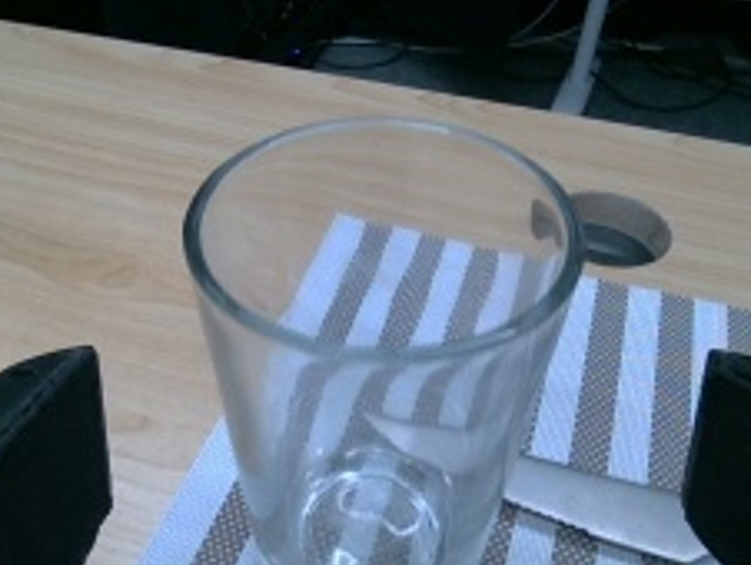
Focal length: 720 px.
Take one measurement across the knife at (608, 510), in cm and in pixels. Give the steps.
Actual span ~ 1.8 cm
Opposite edges: (601, 536), (618, 478)
Span in the image = sqrt((618 - 601)**2 + (536 - 478)**2) = 60 px
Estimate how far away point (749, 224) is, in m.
0.291
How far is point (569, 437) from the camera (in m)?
0.221
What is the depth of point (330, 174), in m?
0.136
